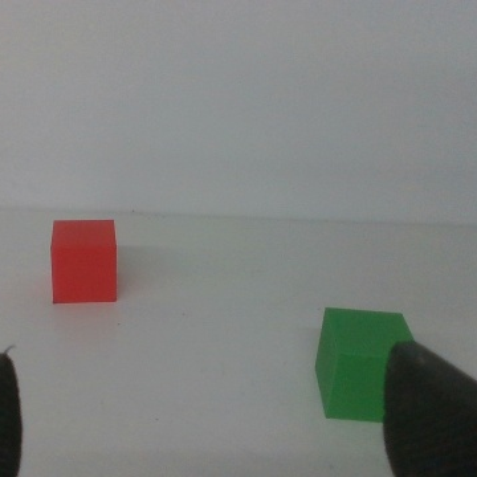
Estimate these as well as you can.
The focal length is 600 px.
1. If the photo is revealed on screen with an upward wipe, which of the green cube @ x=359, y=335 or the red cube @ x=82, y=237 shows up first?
the green cube
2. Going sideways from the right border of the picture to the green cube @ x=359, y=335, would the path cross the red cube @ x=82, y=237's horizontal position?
no
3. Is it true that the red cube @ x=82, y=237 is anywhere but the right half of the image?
yes
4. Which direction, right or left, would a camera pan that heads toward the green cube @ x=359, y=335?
right
